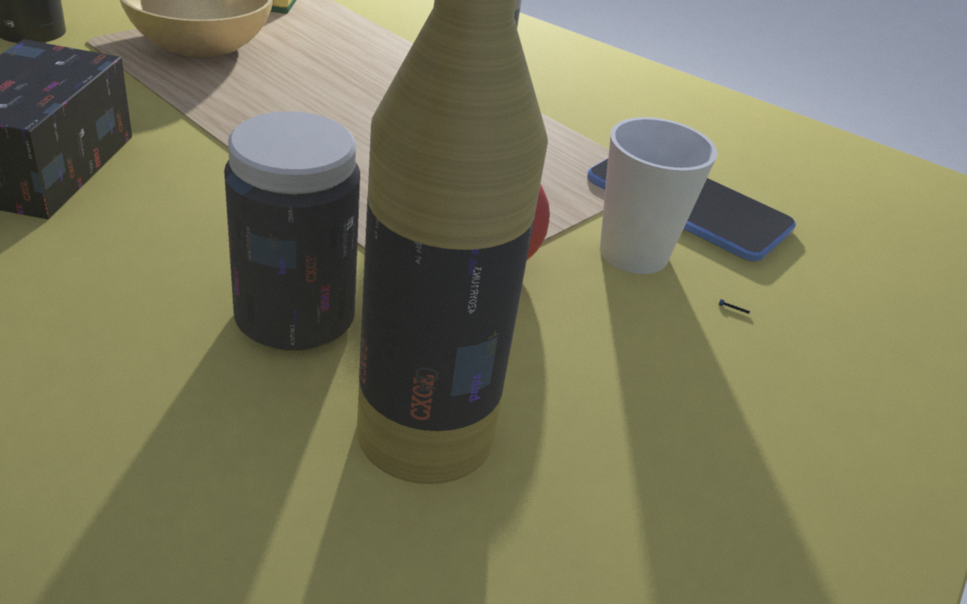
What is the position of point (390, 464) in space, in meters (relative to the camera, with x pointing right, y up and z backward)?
(-0.048, -0.084, -0.468)

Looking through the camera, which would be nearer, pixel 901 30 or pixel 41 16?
pixel 41 16

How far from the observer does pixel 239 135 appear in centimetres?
48.2

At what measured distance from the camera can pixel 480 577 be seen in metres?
0.430

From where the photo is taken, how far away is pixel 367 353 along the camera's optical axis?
44.0 centimetres

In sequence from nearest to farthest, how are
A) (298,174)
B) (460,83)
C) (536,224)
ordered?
(460,83) < (298,174) < (536,224)

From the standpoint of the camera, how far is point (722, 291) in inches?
25.16

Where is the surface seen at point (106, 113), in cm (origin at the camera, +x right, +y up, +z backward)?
(-27.6, 13.8, -66.0)

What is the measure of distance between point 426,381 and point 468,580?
9.7 centimetres

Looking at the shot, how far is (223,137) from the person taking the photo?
72.2 cm

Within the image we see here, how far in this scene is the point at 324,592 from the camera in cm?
41.4

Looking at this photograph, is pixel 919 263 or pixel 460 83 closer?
pixel 460 83

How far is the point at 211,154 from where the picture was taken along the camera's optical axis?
703mm

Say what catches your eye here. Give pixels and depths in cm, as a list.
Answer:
- box (57,123): 59.8 cm
- bowl (198,32): 77.8 cm

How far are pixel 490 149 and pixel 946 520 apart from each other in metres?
0.337

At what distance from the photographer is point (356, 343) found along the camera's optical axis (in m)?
0.550

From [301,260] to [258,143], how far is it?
0.066 meters

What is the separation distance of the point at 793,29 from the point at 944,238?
250.0 centimetres
